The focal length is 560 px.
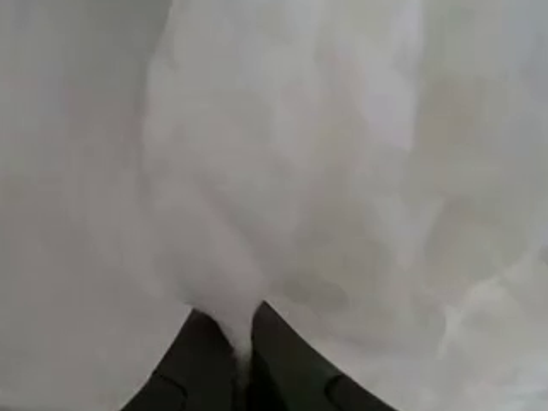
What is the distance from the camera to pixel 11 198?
0.188 m

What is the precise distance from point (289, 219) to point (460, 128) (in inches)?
2.44

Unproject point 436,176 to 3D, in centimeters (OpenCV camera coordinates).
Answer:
(5.3, -0.9, 20.0)

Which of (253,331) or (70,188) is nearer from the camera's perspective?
(253,331)

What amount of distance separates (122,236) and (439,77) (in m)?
0.120

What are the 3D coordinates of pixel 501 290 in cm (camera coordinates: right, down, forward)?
(8.4, 3.3, 22.4)

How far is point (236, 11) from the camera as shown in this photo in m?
0.164

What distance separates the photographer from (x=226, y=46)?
0.169 metres

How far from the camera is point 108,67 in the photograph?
17.0cm

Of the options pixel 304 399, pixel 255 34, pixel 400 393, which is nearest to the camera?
pixel 304 399

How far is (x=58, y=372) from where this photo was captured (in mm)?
236

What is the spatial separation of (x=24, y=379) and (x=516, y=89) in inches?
8.91

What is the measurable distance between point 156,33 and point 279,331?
0.368ft

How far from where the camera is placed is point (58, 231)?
0.198 meters

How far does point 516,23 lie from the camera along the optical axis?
7.07 inches

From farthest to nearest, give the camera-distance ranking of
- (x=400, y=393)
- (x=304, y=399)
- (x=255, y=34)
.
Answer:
(x=400, y=393)
(x=255, y=34)
(x=304, y=399)

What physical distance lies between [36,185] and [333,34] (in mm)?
111

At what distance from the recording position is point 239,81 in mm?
173

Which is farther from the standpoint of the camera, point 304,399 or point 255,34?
point 255,34

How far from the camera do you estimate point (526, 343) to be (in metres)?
0.235

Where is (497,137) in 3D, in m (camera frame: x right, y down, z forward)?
(0.071, -0.022, 0.196)

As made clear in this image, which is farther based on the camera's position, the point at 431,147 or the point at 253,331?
the point at 431,147

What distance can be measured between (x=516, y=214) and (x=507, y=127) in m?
0.034
